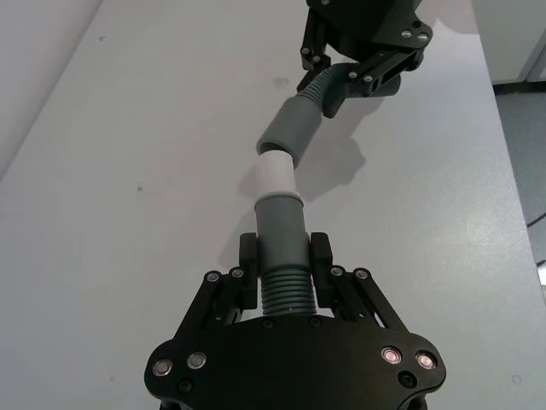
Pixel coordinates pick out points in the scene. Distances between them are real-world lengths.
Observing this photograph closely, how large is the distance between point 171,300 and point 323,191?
14.2cm

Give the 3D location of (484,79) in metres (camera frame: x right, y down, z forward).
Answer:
(0.227, -0.136, 0.356)

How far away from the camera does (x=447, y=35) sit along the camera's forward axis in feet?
1.318

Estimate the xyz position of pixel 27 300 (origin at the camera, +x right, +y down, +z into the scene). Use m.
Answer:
(-0.168, 0.064, 0.228)

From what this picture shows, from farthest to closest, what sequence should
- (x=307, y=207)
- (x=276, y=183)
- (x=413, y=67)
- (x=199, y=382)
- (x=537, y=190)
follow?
(x=537, y=190) > (x=307, y=207) > (x=413, y=67) > (x=276, y=183) > (x=199, y=382)

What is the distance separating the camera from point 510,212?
0.259m

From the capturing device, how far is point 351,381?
0.095 metres

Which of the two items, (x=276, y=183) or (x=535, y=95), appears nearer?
(x=276, y=183)

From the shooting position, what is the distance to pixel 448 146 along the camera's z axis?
302 mm

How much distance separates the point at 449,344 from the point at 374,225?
92 millimetres

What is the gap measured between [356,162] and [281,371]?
0.740 feet

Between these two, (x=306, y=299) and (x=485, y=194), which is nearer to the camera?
(x=306, y=299)

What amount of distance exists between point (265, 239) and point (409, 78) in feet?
0.981

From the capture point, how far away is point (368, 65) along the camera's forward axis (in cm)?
19.8

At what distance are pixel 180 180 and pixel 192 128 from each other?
0.212 feet

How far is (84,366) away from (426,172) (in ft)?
0.945

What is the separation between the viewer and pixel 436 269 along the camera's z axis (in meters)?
0.233

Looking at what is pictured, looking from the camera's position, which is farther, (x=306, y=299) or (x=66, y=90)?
(x=66, y=90)

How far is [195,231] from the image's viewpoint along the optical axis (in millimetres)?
257

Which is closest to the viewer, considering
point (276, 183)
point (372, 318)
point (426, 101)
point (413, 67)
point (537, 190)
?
point (372, 318)

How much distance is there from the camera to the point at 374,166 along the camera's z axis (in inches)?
11.40

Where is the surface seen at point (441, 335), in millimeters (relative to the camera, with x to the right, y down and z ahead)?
(106, 80, 208)

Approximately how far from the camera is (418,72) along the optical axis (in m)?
0.366
